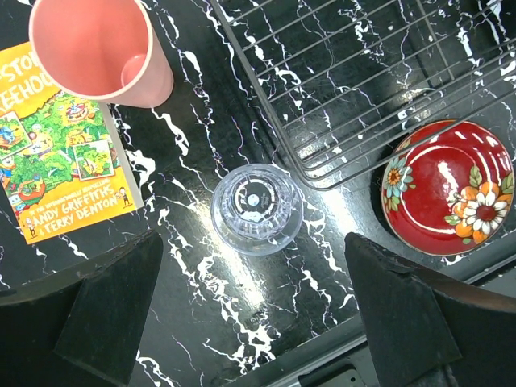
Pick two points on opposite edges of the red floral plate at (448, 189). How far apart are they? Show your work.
Actual size ≈ 13.8 cm
Edges: (424, 142), (478, 244)
Size in pixels = √((478 − 424)² + (244 − 142)²) = 115 px
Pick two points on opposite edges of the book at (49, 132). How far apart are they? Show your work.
Actual size ≈ 19.6 cm
Edges: (18, 45), (84, 225)
Size in pixels = √((84 − 18)² + (225 − 45)²) = 192 px
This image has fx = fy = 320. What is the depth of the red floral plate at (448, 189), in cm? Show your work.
Distance from the camera = focal length × actual size / size in pixels = 320 × 13.8 / 115 = 38.4 cm
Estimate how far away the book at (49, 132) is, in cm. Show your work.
Distance from the camera = focal length × actual size / size in pixels = 320 × 19.6 / 192 = 32.7 cm
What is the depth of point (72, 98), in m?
0.33
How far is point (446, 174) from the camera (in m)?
0.37
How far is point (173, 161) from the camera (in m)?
0.36
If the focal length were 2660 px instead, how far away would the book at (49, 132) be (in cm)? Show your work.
Distance from the camera = focal length × actual size / size in pixels = 2660 × 19.6 / 192 = 271.5 cm
